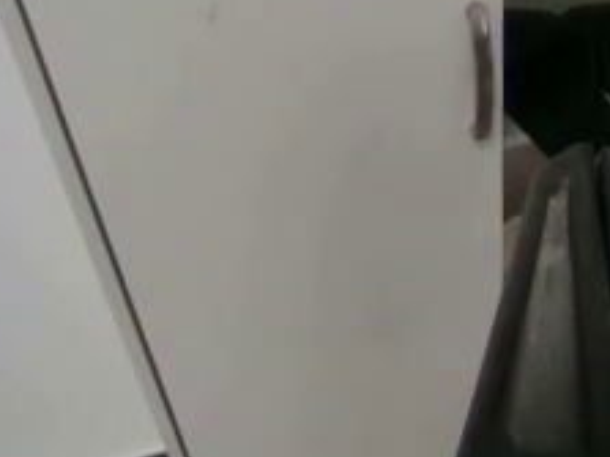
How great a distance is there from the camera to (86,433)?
3.464 feet

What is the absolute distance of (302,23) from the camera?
518 mm

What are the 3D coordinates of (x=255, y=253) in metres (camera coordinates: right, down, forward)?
(-0.028, 0.016, 0.604)

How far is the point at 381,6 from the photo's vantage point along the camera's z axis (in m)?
0.521

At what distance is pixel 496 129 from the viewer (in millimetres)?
588

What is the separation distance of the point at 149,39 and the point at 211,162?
3.34 inches

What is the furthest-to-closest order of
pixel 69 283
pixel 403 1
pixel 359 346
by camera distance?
pixel 69 283 > pixel 359 346 > pixel 403 1

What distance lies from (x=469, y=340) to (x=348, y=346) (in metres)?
0.099

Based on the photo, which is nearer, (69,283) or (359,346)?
(359,346)

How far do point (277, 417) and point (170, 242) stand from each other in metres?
0.184

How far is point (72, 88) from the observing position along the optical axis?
517 mm

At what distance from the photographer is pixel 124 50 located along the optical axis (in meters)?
0.510

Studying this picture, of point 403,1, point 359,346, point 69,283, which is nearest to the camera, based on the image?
point 403,1

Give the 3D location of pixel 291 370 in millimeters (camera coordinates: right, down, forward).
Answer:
(-6, 104, 672)

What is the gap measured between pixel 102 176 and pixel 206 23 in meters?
0.110

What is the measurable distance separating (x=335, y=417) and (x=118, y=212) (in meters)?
0.249

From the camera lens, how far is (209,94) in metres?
0.534

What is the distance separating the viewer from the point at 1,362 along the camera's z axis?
3.188 ft

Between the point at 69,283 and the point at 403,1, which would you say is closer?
the point at 403,1

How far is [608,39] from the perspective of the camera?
2.186ft

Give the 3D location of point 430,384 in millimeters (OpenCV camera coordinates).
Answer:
(102, 125, 714)

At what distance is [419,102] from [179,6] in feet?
0.507
